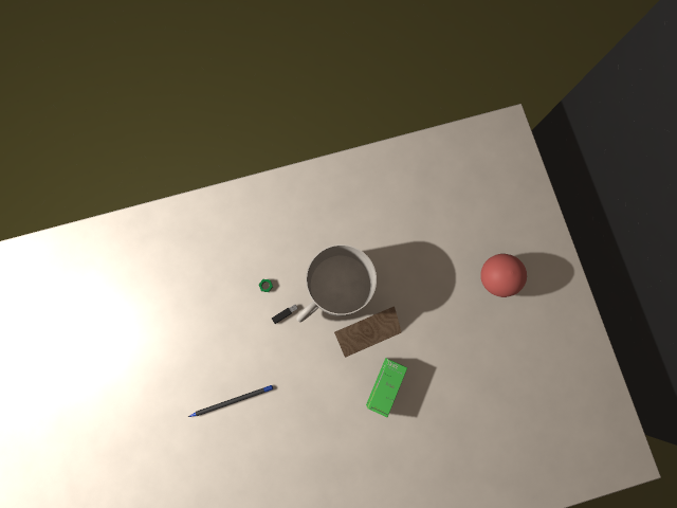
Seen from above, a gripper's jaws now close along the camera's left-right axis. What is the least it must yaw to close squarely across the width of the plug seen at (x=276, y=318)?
about 55°
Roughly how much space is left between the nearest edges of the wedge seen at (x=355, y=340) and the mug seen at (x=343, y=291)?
about 0.6 in
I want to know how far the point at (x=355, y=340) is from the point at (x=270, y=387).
about 5.9 in
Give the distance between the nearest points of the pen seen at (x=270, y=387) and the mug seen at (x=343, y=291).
about 4.4 in
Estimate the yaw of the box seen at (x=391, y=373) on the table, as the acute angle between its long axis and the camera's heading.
about 21°
